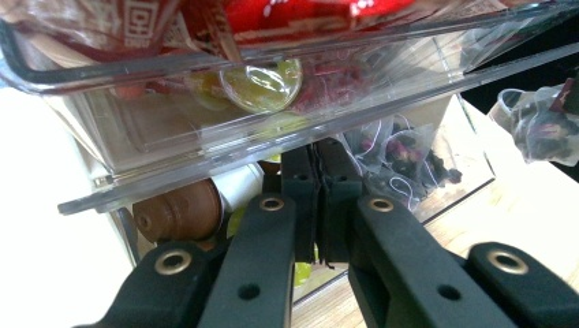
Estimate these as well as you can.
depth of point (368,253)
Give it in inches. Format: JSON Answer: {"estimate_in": 2.7}
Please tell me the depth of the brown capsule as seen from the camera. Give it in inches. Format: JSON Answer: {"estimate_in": 6.4}
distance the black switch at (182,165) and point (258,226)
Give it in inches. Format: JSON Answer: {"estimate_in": null}
